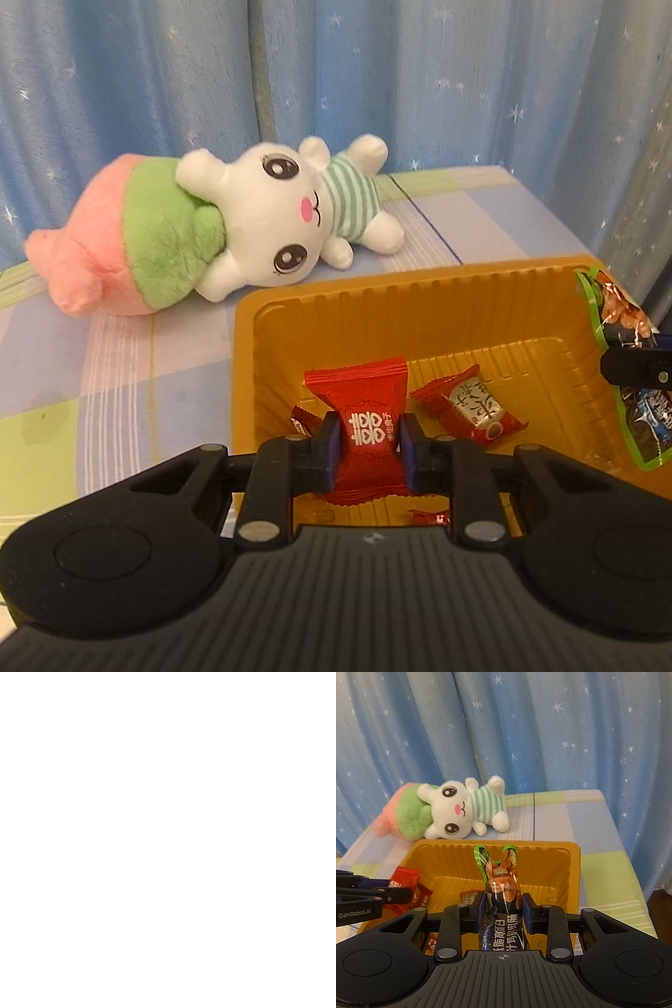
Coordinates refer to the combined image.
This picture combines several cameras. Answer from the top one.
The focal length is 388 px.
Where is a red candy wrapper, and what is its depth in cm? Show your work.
Position in the image: (367, 408)
Endpoints: (354, 365), (374, 500)
Span in pixels = √((374 - 354)² + (500 - 365)²) = 136 px
Physical span ≈ 5.7 cm
Depth = focal length · physical span / span in pixels = 388 · 5.7 / 136 = 16.3 cm
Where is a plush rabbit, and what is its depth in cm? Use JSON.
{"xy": [289, 218], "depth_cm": 28.7}
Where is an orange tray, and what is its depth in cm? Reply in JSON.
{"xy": [486, 309], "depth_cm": 27.2}
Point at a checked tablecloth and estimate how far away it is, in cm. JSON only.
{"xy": [73, 373], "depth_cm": 27.0}
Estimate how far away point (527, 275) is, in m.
0.26
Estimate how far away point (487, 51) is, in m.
0.41
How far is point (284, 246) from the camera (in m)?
0.29
